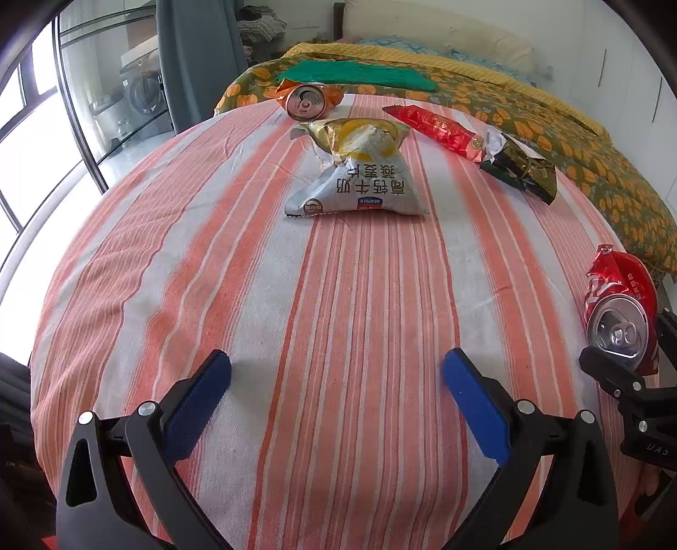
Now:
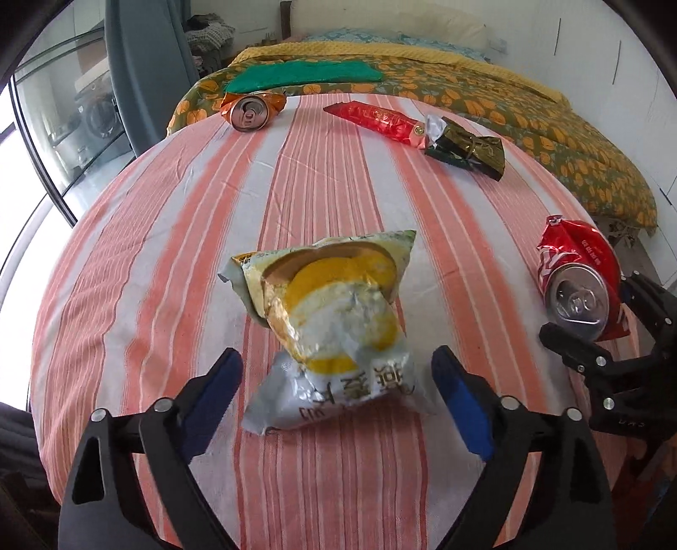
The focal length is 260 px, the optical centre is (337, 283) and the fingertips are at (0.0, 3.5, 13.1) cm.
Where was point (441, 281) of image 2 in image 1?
[496, 295]
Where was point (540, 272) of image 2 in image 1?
[586, 299]
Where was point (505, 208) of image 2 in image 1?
[554, 233]
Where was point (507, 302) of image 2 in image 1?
[554, 325]
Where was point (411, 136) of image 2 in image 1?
[468, 148]
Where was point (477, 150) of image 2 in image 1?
[533, 171]
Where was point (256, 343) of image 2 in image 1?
[301, 335]
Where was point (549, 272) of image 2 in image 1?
[596, 300]
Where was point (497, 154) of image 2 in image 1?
[550, 177]
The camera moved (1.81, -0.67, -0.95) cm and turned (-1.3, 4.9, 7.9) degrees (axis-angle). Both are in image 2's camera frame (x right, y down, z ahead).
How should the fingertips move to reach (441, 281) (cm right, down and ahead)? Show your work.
Match in image 1: (496, 295)
Lens distortion: too large to triangulate
Depth: about 14.8 cm
Right of the camera: about 6.3 cm
Down from the camera: about -0.1 cm
From the fingertips = (right, down, depth) - fingertips = (6.3, -0.1, 14.8) - (0.0, 3.5, 13.1) = (6.3, -3.6, 1.7) cm
Would closing now pinch that exact spot? no
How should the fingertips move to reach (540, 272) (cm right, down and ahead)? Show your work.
Match in image 1: (586, 299)
Lens distortion: too large to triangulate
Depth: about 13.9 cm
Right of the camera: about 14.0 cm
Down from the camera: about -0.8 cm
From the fingertips = (right, down, depth) - fingertips = (14.0, -0.8, 13.9) - (0.0, 3.5, 13.1) = (14.0, -4.3, 0.8) cm
Would closing now pinch that exact spot? no
